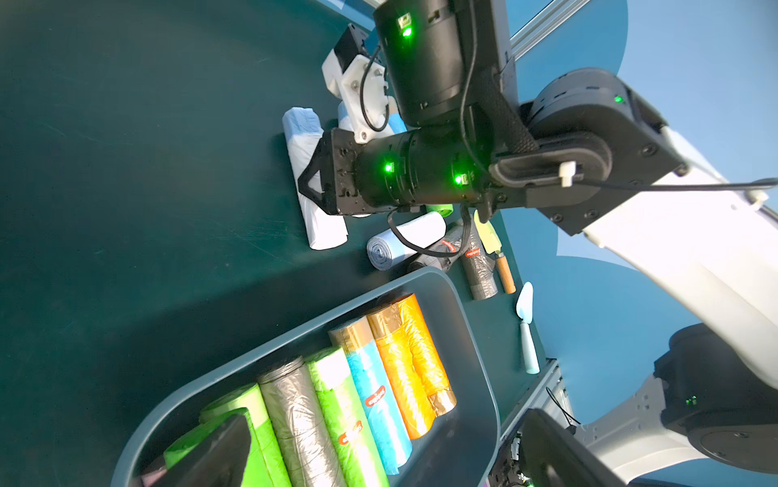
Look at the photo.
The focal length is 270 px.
### Report the green roll seen at (349, 433)'s offset above or below the gripper's aim line in the gripper frame.
0.155 m down

### Euclidean distance, fingertips → the blue roll seen at (352, 337)?
0.187 m

### distance camera the grey roll seen at (293, 406)
0.224 m

### In this wrist-cam shot, is the green roll seen at (349, 433) on the left or the right side of the fingers?
left

